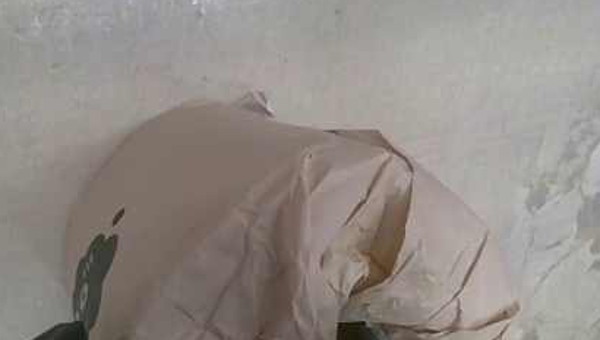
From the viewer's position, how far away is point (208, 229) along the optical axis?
0.135 meters

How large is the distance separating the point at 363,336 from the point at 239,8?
0.150 m

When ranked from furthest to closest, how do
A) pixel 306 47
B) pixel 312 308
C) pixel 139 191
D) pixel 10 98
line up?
pixel 306 47 > pixel 10 98 > pixel 139 191 > pixel 312 308

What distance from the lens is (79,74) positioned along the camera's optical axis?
21.8cm

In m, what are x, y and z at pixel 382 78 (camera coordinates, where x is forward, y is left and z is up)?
(0.277, -0.034, 0.038)

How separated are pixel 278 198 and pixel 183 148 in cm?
6.1

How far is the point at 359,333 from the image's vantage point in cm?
13.5

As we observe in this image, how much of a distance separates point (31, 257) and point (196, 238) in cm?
11.4

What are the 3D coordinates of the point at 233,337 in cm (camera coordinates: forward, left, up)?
(12.8, 1.4, -3.5)

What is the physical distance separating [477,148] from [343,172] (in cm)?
18.8

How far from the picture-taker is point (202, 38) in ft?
0.777

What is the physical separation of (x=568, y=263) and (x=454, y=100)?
12.7 centimetres

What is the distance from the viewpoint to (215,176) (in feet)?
0.500

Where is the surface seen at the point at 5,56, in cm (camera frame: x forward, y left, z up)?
(20.6, 9.8, 3.7)

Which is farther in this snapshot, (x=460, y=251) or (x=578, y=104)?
(x=578, y=104)

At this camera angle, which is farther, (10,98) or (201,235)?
(10,98)

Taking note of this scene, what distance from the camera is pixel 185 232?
0.461 feet

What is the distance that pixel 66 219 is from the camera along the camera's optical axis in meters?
0.223

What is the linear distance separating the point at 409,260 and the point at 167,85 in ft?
0.414

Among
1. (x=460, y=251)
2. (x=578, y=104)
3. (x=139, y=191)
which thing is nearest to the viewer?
(x=460, y=251)

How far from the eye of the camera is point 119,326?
5.33 inches

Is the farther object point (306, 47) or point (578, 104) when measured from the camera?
point (578, 104)

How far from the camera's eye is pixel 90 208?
8.19 inches
